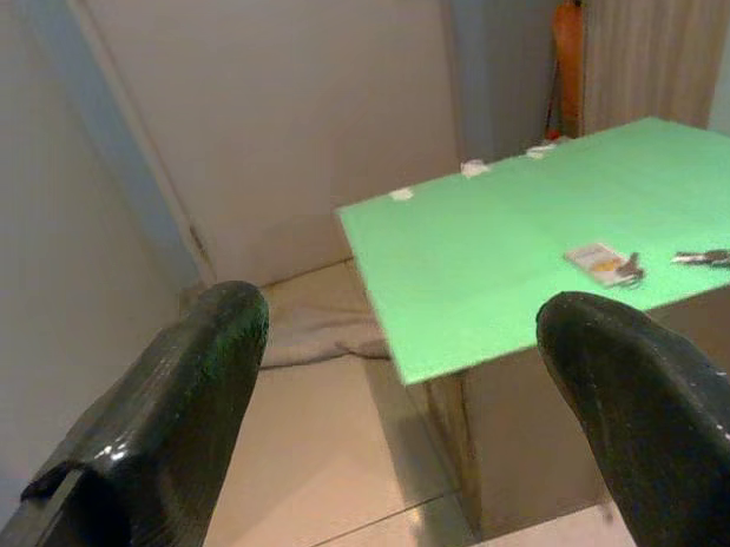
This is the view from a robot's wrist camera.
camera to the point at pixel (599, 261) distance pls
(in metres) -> 0.539 m from the camera.
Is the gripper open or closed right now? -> The gripper is open, with a wide gap between its fingers.
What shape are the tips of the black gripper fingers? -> The tips are rounded.
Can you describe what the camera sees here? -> A table with a bright green top stands in a room with a tiled floor and pale walls. A few small items lie on the table, and a crumpled cloth lies on the floor near a door. Two dark gripper fingers reach in from the lower corners.
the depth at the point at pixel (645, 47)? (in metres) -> About 0.964 m from the camera.
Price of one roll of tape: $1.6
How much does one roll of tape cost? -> $1.6
